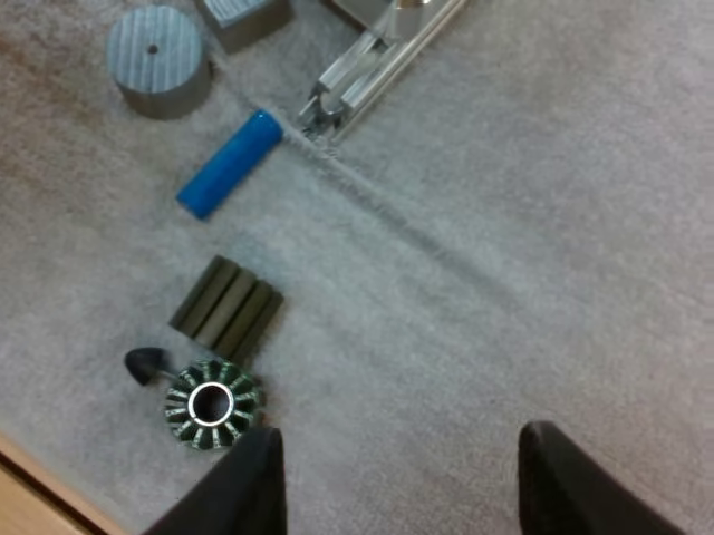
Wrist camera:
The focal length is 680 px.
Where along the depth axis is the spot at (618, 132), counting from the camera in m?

Estimated at 0.383 meters.

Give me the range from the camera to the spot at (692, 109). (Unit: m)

Depth: 0.389 meters.

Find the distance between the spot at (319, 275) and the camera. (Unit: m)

Maybe 0.354 meters.

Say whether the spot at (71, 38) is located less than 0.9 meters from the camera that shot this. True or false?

True.

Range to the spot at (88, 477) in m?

0.325 meters or so.

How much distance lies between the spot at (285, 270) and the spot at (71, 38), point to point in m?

0.174 meters

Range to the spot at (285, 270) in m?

I'd say 0.353 meters.

